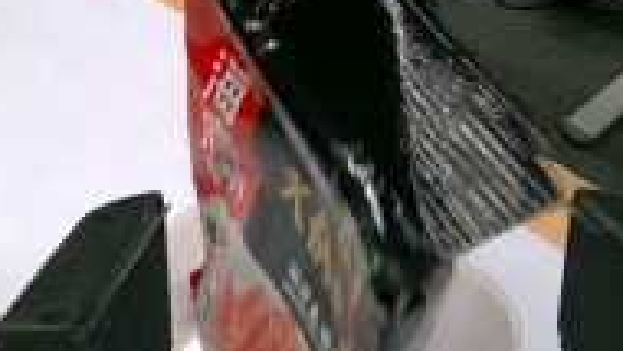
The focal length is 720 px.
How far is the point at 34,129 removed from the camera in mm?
403

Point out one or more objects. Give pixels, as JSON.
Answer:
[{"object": "packet", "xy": [319, 241]}]

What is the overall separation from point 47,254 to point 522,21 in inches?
62.18

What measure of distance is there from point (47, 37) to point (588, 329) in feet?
1.440

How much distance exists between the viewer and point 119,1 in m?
0.497

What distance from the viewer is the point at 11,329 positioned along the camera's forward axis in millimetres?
67

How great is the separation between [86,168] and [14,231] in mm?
52

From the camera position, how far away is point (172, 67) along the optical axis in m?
0.452

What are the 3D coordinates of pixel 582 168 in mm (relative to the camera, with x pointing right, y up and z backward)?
(520, 12, -1375)

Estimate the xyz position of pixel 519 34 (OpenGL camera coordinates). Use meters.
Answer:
(0.491, 0.332, -1.691)

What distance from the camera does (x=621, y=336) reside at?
85 millimetres

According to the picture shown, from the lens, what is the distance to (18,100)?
1.370 ft

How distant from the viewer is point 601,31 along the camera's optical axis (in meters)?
1.717

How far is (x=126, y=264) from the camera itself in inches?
3.19

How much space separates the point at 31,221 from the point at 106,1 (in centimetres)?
20.0
